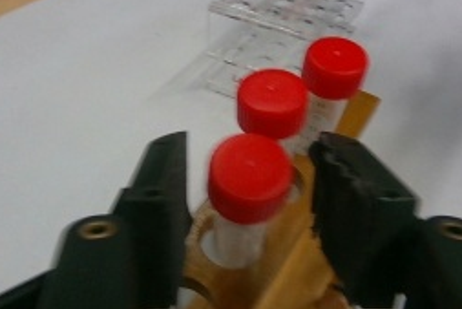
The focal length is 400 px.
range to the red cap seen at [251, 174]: 8 cm
